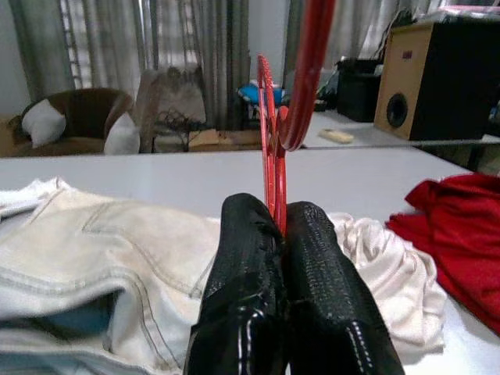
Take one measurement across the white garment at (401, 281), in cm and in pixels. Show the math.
Actual size ≈ 15.4 cm
Edge pixels: (367, 218), (438, 347)
Size in the image = sqrt((438 - 367)^2 + (347 - 218)^2) = 147 px
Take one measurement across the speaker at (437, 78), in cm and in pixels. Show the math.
Actual size ≈ 32.7 cm
Edge pixels: (437, 23), (437, 139)
Size in the image = 139 - 23 = 116 px
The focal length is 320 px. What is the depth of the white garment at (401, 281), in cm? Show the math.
Depth = focal length * actual size / size in the image = 320 * 15.4 / 147 = 33.5 cm
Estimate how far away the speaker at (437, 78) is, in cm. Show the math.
Depth = focal length * actual size / size in the image = 320 * 32.7 / 116 = 90.2 cm
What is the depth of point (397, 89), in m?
1.010
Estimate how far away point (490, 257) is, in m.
0.367
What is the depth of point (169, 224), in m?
0.334
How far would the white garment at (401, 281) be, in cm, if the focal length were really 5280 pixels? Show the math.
Depth = focal length * actual size / size in the image = 5280 * 15.4 / 147 = 553.1 cm
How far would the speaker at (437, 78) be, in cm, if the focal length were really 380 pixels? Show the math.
Depth = focal length * actual size / size in the image = 380 * 32.7 / 116 = 107.1 cm
